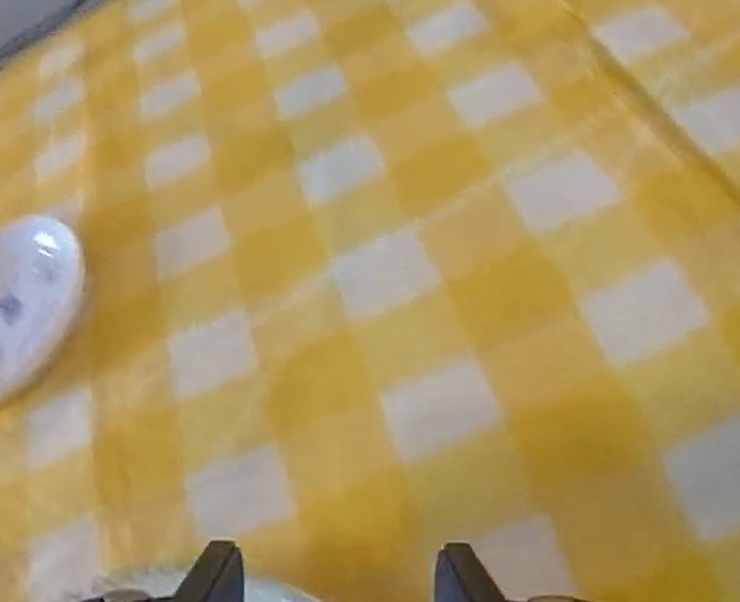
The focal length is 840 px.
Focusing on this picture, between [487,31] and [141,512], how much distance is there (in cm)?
22.4

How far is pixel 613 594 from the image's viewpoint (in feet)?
0.610

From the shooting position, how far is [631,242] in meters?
0.245

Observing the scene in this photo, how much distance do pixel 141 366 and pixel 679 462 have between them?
0.586 ft

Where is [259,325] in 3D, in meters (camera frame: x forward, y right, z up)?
(0.279, -0.036, -0.008)

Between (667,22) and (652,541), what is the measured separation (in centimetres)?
20.0

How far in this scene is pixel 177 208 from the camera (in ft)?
1.091

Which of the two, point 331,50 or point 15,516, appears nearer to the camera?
point 15,516

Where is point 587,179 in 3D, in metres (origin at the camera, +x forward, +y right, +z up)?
(0.266, 0.069, 0.039)

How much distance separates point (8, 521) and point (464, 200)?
18.7 centimetres

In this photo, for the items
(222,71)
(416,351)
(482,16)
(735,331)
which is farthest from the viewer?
(222,71)

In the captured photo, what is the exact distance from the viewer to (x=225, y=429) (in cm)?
25.7

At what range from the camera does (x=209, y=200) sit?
328mm

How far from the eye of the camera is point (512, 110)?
0.975 feet

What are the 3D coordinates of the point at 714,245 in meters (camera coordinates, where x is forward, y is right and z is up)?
(0.234, 0.099, 0.017)

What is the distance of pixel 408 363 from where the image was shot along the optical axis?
9.75 inches

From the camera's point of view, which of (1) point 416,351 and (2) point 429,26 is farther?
(2) point 429,26

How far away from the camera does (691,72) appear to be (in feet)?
0.913

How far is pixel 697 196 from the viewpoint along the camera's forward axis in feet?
0.807

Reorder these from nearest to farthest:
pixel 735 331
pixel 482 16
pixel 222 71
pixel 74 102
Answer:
pixel 735 331 → pixel 482 16 → pixel 222 71 → pixel 74 102

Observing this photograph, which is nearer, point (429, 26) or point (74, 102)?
point (429, 26)

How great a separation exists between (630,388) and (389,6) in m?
0.224

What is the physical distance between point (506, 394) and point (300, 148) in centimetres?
14.3
